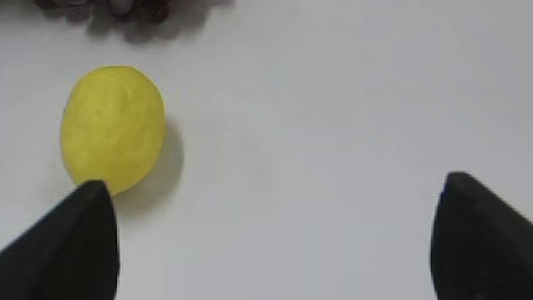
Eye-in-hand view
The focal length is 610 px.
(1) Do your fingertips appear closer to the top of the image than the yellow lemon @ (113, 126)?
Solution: No
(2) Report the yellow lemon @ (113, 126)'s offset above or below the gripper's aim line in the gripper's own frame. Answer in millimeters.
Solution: Down by 78 millimeters
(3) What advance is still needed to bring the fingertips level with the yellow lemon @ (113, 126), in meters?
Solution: 0.199 meters
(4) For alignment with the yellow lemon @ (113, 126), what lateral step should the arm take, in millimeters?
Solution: Left by 86 millimeters
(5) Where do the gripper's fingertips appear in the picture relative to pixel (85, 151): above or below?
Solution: Below
